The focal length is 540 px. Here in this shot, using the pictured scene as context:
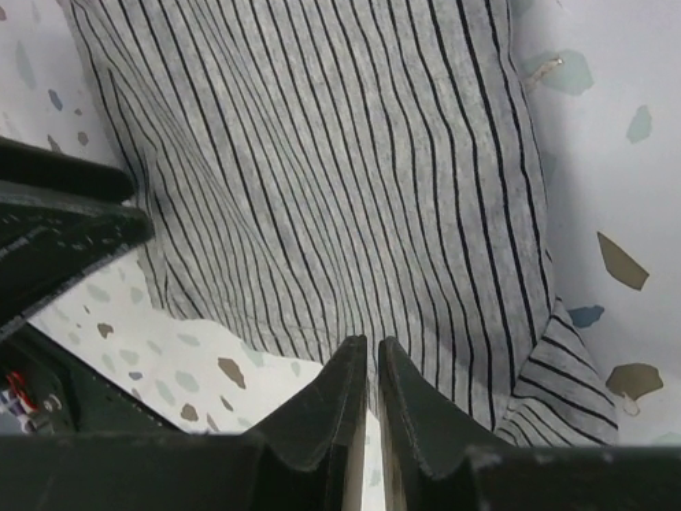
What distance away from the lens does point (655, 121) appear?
4.72 inches

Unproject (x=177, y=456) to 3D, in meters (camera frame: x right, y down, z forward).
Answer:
(-0.012, 0.014, 0.038)

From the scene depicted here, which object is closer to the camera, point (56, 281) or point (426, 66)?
point (426, 66)

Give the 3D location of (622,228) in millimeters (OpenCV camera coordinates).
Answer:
(72, -7, 134)

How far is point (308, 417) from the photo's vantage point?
8.9 centimetres

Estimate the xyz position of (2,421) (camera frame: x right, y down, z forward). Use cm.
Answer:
(-32.6, 16.0, 52.9)

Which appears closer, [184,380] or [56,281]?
[56,281]

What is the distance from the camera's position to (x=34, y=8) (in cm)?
23.6

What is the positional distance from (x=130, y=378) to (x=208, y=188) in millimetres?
188

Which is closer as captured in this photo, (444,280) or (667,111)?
(667,111)

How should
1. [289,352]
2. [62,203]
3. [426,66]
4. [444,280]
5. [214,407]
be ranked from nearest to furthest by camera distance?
[426,66] → [444,280] → [62,203] → [289,352] → [214,407]

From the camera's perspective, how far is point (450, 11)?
12.9 centimetres

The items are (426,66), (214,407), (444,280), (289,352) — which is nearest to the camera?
(426,66)

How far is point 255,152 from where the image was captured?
0.619 feet

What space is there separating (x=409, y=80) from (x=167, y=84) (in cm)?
9.6

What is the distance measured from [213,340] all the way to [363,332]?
0.107 meters

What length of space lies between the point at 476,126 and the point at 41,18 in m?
0.199

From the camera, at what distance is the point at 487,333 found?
0.158 m

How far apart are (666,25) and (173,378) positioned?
28.6cm

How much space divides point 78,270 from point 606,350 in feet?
0.592

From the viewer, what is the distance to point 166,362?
0.309 m

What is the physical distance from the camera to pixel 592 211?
0.137m

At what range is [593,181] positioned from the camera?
13.3 cm
